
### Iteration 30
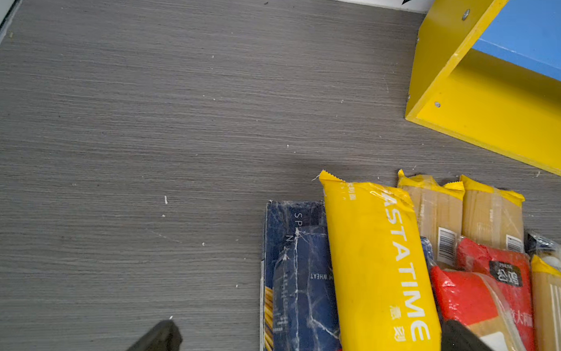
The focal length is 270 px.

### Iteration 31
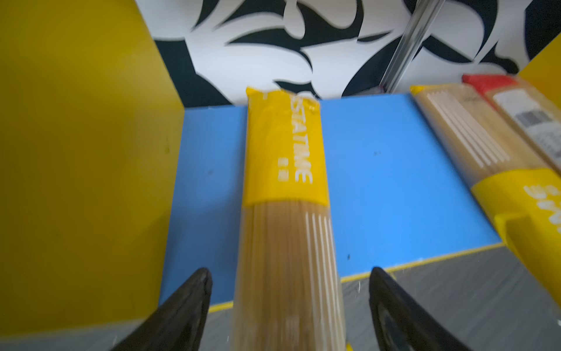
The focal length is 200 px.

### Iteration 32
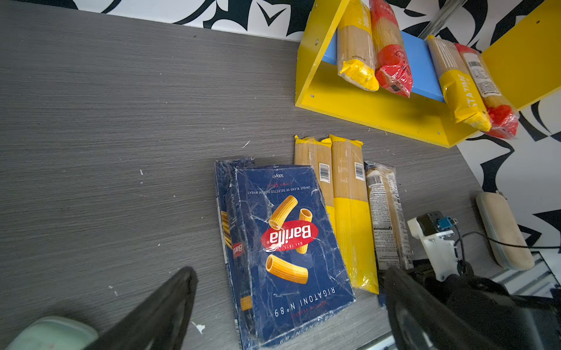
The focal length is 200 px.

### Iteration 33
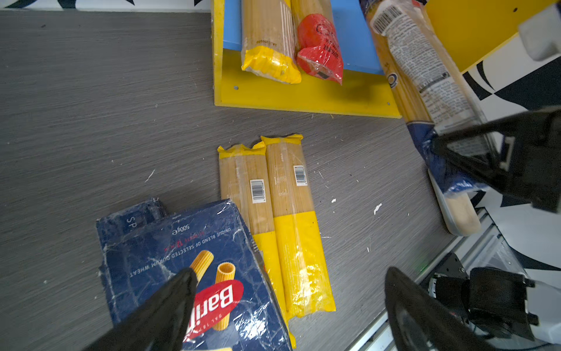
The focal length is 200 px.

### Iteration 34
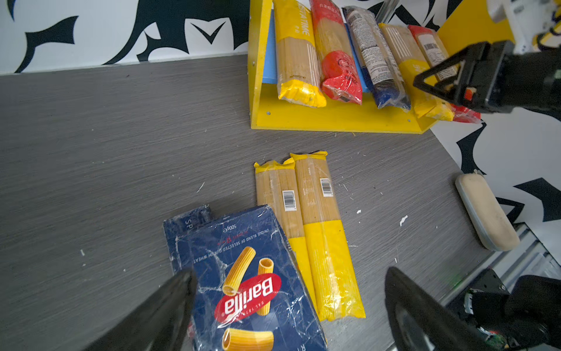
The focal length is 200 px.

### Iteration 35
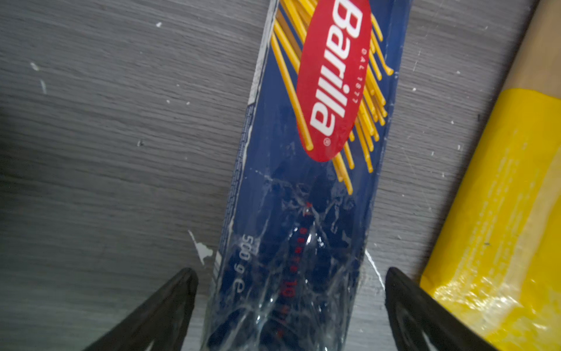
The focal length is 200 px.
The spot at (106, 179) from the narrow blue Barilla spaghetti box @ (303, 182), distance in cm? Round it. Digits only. 11
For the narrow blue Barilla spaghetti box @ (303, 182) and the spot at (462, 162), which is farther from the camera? spot at (462, 162)
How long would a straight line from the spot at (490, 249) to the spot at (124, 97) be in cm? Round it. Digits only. 23
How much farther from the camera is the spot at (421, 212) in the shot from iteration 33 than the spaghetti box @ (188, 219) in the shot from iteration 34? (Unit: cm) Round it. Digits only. 16
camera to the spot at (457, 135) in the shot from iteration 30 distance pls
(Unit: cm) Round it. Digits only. 39
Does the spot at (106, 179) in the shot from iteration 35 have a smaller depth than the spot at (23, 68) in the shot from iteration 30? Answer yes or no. yes
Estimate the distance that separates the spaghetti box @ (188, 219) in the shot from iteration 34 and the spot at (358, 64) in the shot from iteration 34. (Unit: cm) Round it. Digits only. 44
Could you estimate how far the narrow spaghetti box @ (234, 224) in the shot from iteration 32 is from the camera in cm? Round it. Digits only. 27
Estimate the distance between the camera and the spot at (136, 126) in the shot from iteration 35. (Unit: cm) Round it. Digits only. 11
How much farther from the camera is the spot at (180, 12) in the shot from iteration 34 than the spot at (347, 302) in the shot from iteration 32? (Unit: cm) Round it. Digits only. 20
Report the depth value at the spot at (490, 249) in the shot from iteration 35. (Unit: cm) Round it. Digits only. 12
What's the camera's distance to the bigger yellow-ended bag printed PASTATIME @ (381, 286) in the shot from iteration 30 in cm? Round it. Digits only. 20
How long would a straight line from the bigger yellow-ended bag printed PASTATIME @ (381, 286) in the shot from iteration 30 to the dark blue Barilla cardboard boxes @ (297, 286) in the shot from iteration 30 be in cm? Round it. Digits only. 7
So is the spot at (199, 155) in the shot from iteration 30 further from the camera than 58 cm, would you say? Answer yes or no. no
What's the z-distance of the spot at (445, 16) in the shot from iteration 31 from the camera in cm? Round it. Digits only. 41
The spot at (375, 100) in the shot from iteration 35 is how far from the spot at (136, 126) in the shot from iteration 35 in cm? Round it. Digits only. 13
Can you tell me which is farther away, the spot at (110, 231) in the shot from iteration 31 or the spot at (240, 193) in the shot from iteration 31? spot at (240, 193) in the shot from iteration 31
